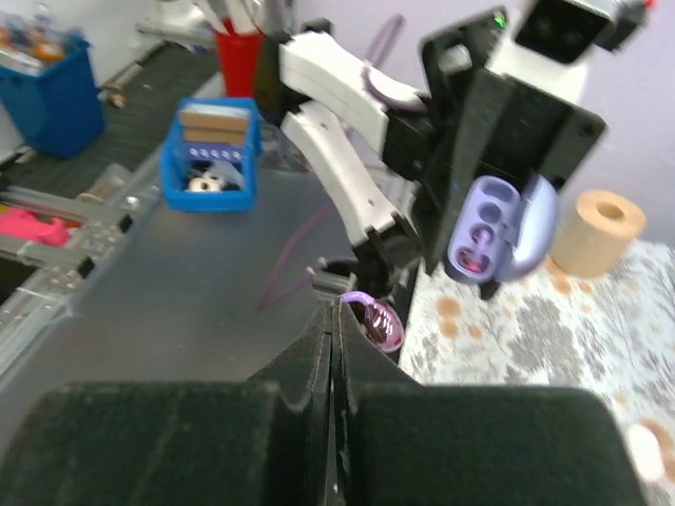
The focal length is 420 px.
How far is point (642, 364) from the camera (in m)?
0.590
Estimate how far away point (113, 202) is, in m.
0.782
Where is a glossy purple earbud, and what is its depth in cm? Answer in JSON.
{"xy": [383, 324], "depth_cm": 14.5}
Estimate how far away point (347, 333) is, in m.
0.109
